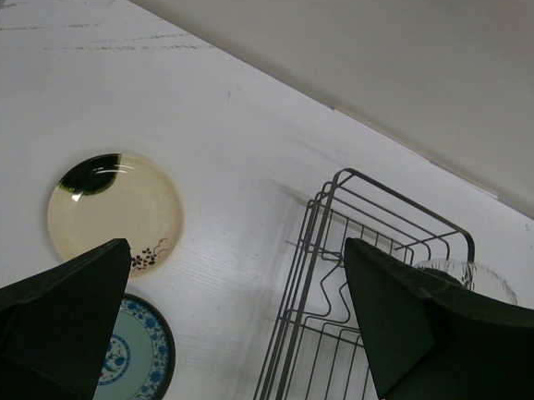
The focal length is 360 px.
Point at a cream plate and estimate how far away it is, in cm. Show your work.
Pixel: (115, 196)
Endpoints: (52, 196), (182, 228)
Size in pixels = sqrt((182 - 52)**2 + (228 - 196)**2) = 134 px
Real size ~ 15.1 cm
Depth = focal length * real size / size in pixels = 360 * 15.1 / 134 = 40.6 cm
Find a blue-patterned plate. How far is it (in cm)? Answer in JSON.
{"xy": [138, 368], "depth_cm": 40.6}
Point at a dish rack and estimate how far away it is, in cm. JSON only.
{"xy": [314, 379], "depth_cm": 49.4}
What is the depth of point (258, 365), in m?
0.47
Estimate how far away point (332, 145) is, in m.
0.58
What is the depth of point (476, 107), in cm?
52.6
